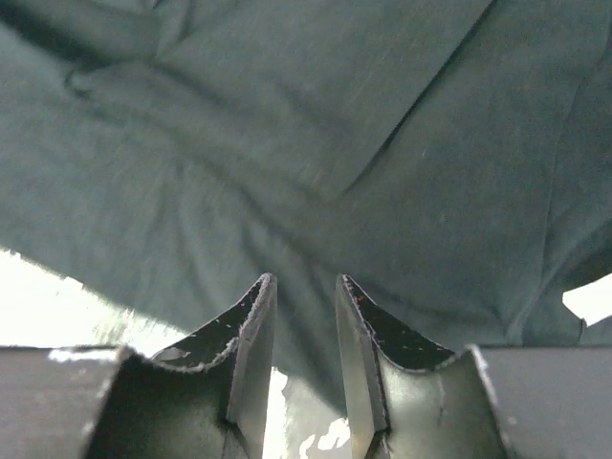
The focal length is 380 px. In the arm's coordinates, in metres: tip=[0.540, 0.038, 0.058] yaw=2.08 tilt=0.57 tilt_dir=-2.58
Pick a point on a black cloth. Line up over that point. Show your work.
Black cloth: pixel (413, 147)
Going straight down, the gripper lands at: (309, 246)
Gap right in the image ≈ 0.048 m
Gap up in the image ≈ 0.049 m
Image right, in the arm's axes = (cos(yaw), sin(yaw)) = (cos(2.08), sin(2.08)) = (-0.487, 0.873)
Image up, in the arm's axes = (-sin(yaw), cos(yaw)) = (-0.873, -0.487)
Move = gap right * image right + gap up * image up = 0.048 * (-0.487, 0.873) + 0.049 * (-0.873, -0.487) = (-0.066, 0.018) m
Goal = tip + move = (0.540, 0.038) + (-0.066, 0.018) = (0.474, 0.056) m
Length of the move = sqrt((-0.066)^2 + 0.018^2) = 0.068 m
Lined up to begin with (within 0.02 m)? 0.068 >= 0.02, so no
